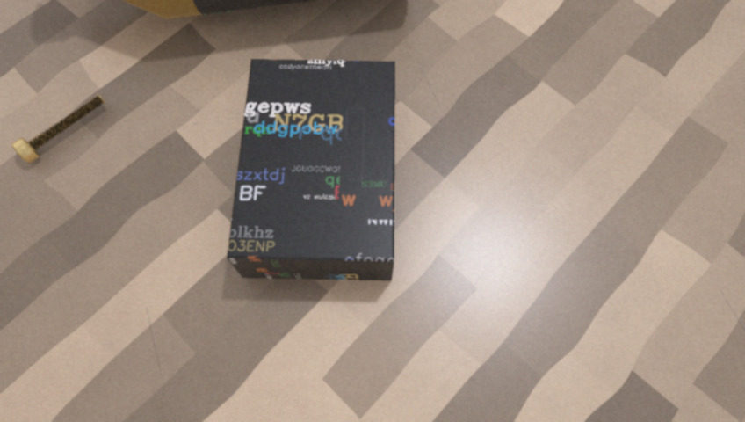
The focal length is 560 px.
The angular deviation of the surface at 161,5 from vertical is 9 degrees.
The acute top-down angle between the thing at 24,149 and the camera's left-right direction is 43 degrees.
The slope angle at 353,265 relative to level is 90 degrees.
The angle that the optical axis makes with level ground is 68 degrees.
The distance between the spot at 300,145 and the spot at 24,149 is 13.2 cm.
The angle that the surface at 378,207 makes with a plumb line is 90 degrees.
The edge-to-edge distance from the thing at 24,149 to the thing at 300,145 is 7.5 cm.
